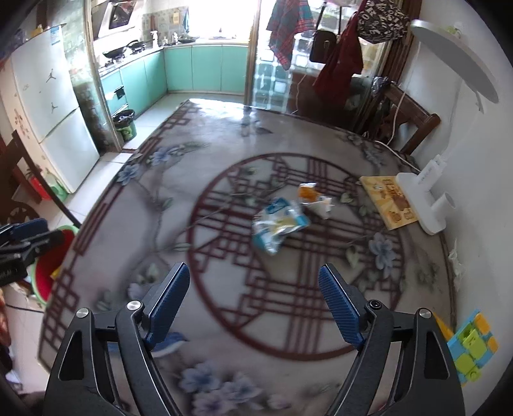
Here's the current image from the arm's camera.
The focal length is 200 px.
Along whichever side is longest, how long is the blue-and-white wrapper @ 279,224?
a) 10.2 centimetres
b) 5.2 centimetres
a) 10.2 centimetres
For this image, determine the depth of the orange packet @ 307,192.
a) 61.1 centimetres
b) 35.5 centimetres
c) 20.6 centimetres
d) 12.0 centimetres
b) 35.5 centimetres
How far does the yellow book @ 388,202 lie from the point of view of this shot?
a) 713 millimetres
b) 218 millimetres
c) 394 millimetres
c) 394 millimetres
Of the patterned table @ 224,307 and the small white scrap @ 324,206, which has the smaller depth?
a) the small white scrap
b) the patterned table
b) the patterned table
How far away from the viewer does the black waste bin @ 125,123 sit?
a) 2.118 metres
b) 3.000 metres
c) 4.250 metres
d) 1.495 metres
d) 1.495 metres
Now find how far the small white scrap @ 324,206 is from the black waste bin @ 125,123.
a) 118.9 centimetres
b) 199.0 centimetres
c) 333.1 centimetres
b) 199.0 centimetres
